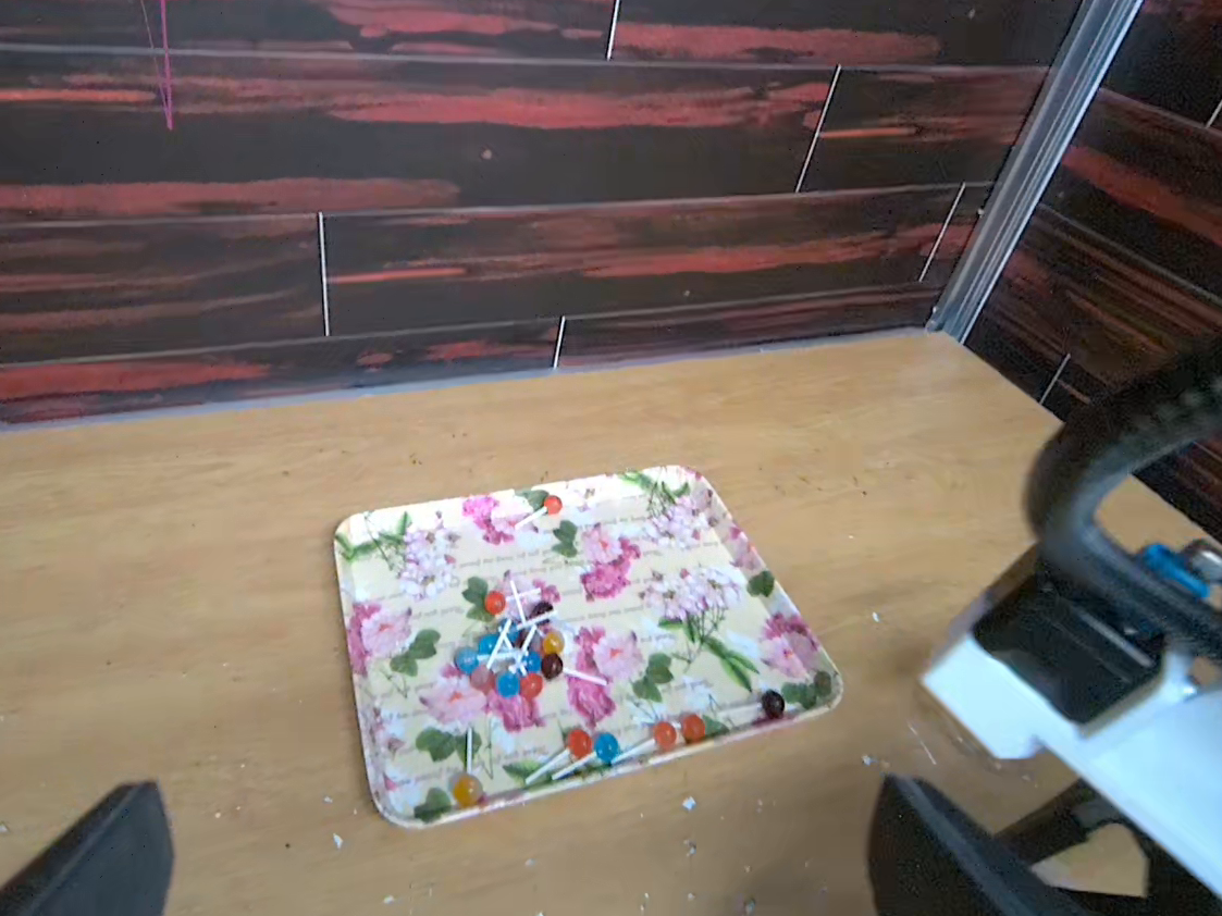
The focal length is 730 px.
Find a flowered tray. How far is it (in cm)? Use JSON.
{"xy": [670, 653], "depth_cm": 47.2}
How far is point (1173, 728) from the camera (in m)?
0.180
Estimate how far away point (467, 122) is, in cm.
55.9
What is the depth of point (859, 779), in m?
0.425
